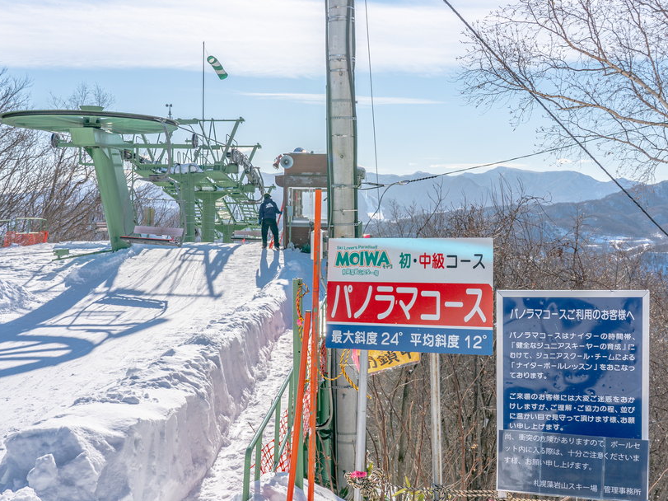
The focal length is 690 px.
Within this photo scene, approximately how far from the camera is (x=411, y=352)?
19.7ft

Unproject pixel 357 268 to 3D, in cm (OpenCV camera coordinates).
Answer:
(20, 15, 592)

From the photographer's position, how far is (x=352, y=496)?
6941 millimetres

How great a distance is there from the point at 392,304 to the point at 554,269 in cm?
1471

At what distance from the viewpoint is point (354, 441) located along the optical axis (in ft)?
23.7

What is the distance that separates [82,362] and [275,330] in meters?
4.08

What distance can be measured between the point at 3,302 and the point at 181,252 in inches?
297

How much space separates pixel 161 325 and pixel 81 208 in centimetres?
4315

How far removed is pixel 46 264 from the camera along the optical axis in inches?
782

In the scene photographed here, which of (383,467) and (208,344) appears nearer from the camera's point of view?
(208,344)

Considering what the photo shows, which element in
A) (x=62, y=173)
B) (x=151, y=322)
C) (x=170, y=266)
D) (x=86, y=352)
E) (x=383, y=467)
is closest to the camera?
(x=86, y=352)

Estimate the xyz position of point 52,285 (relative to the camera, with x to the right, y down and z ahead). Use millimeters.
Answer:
(-6994, 872, 17253)

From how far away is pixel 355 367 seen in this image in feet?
23.0

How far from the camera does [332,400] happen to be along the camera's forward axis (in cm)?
734

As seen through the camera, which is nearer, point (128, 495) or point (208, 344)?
point (128, 495)

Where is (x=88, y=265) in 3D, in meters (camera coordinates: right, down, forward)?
(-6.81, 0.43, 19.27)

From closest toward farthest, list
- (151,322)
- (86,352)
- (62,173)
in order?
(86,352)
(151,322)
(62,173)

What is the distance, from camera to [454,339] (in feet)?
18.5

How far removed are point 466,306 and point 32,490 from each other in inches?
138

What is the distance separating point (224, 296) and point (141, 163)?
1115 centimetres

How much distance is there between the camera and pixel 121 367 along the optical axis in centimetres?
993

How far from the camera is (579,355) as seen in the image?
5.55 metres

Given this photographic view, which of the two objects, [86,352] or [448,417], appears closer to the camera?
[86,352]
